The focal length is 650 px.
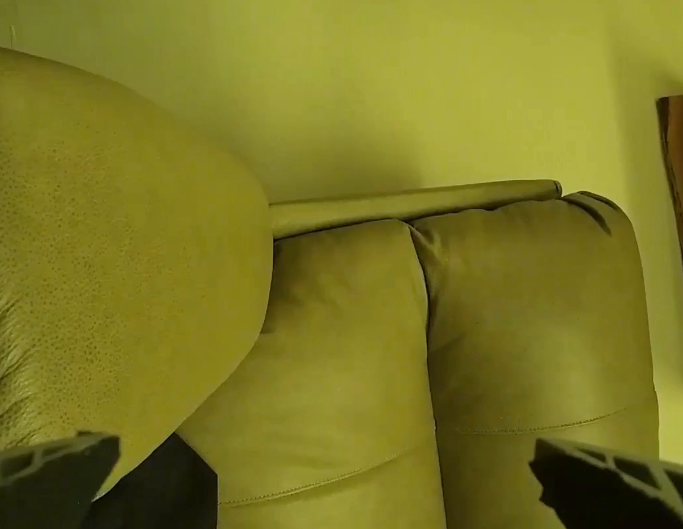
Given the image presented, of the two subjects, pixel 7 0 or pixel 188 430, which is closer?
pixel 188 430

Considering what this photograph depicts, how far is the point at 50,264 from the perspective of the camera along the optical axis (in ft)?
0.724

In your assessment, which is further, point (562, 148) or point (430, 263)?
point (562, 148)

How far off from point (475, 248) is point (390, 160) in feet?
1.721

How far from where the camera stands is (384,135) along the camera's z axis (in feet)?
4.001

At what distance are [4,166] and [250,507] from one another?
0.475m

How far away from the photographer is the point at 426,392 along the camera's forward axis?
73.2 centimetres

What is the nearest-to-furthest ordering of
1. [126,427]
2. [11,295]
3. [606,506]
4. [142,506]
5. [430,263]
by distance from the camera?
[606,506] → [11,295] → [126,427] → [142,506] → [430,263]

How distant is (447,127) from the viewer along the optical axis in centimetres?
121.5

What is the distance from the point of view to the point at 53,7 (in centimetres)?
123.6

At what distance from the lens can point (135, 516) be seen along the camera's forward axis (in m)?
0.467

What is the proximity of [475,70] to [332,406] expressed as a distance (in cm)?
81.1

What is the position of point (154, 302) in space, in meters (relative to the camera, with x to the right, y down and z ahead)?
(-0.085, 0.017, 0.290)

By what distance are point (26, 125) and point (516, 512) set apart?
0.675 meters

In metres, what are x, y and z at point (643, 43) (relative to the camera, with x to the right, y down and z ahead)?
(0.583, -0.427, 1.194)

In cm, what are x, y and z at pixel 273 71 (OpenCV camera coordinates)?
(-12.9, -37.3, 122.2)

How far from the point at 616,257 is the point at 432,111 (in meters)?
0.563

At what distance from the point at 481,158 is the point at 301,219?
610 mm

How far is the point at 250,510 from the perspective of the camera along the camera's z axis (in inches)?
23.66

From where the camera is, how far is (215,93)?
48.31 inches

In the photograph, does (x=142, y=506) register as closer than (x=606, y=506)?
No

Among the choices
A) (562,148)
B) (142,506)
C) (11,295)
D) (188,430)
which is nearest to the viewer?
(11,295)

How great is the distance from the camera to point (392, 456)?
681mm
